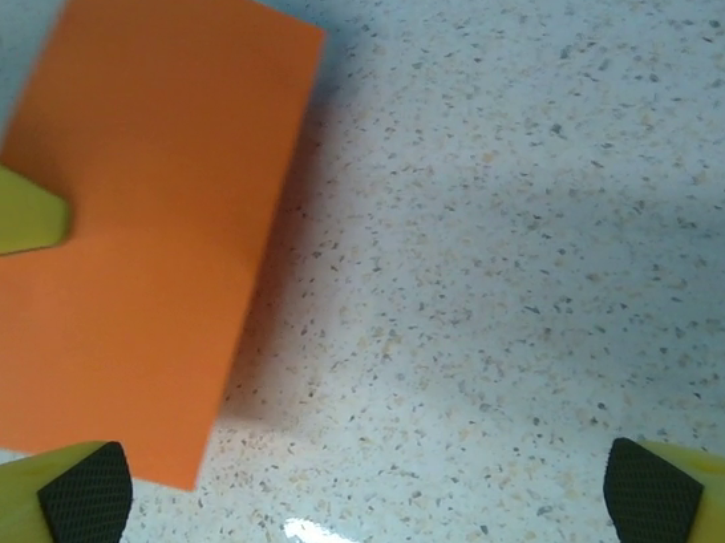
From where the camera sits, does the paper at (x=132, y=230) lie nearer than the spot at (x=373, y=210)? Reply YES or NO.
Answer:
YES
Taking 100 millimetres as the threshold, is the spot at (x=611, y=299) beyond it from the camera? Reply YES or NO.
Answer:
YES
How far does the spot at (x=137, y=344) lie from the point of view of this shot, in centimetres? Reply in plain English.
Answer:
The camera sees the spot at (x=137, y=344) at a depth of 18.2 centimetres.
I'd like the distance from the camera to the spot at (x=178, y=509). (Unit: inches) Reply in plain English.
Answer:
The spot at (x=178, y=509) sits 9.4 inches from the camera.
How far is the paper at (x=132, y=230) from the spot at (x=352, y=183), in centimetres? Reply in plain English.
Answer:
Going straight from the paper at (x=132, y=230) to the spot at (x=352, y=183) covers 9.5 centimetres.
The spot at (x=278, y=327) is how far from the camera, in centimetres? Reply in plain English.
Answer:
Relative to the camera, the spot at (x=278, y=327) sits at a depth of 23.5 centimetres.
